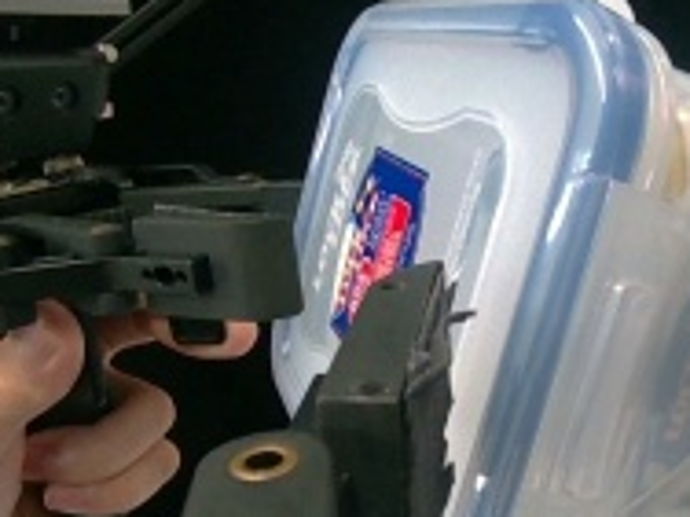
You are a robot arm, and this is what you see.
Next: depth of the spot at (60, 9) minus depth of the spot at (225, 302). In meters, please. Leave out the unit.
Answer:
0.068
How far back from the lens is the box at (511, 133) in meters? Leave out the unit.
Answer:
0.116
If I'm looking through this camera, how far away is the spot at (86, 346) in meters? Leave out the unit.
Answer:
0.253
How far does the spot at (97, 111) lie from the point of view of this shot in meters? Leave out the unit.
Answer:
0.269
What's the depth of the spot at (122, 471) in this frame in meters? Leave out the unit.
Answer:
0.269
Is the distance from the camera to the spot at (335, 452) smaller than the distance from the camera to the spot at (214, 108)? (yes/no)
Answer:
Yes.
